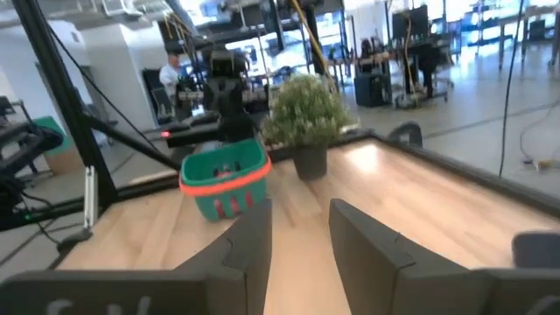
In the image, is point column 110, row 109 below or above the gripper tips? Above
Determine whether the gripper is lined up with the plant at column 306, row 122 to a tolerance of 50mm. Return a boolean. False
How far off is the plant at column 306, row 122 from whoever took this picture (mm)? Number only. 536
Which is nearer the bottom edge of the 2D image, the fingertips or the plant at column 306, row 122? The fingertips
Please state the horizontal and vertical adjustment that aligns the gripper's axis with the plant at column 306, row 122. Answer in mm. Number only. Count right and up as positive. [43, -66]
